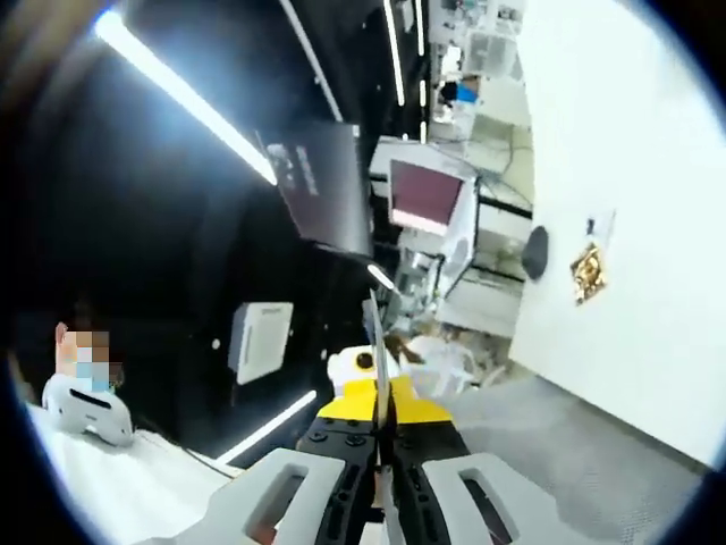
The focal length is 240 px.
Estimate the distance between the camera and point x=532, y=242.
0.38m
Estimate the distance between the camera and point x=334, y=437.
0.07m
Estimate the distance between the camera and point x=364, y=351.
0.27m
Estimate the distance between the camera and point x=518, y=288.
1.60m
Estimate the distance between the camera and point x=194, y=147.
1.24m
